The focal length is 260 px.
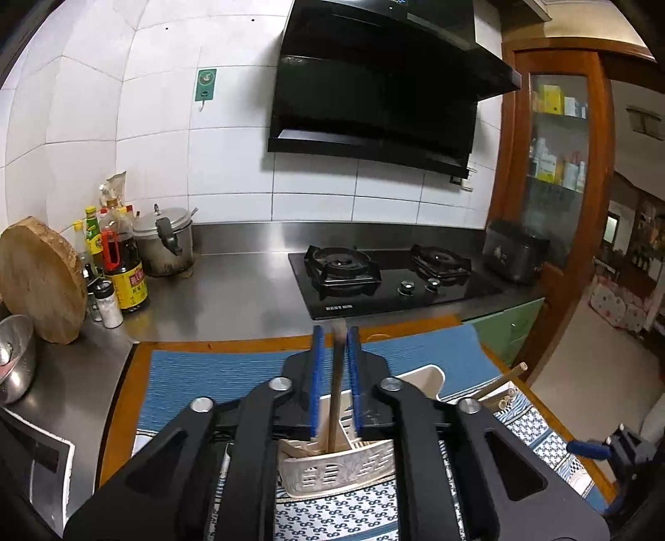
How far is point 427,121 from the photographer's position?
872 mm

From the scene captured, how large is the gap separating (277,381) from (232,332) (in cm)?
50.4

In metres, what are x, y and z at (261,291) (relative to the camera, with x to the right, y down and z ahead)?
(-0.212, 0.062, 0.708)

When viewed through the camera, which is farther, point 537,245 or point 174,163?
point 537,245

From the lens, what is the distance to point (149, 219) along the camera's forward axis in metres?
0.652

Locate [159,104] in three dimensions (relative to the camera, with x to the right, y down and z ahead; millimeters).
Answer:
(-642, -599, 621)

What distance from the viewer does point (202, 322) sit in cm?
54.1

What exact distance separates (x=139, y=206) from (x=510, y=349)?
1.731m

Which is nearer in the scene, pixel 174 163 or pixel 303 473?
pixel 303 473

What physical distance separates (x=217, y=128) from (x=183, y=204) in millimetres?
307

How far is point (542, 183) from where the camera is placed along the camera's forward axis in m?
0.957

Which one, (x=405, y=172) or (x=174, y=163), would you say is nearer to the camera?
(x=174, y=163)

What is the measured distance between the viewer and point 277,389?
0.077 meters

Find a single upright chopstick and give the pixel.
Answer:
(336, 387)

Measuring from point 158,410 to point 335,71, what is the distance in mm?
1031

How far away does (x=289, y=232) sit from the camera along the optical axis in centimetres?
97.6

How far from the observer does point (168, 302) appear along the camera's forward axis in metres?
0.584

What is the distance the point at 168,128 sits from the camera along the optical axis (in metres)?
0.677
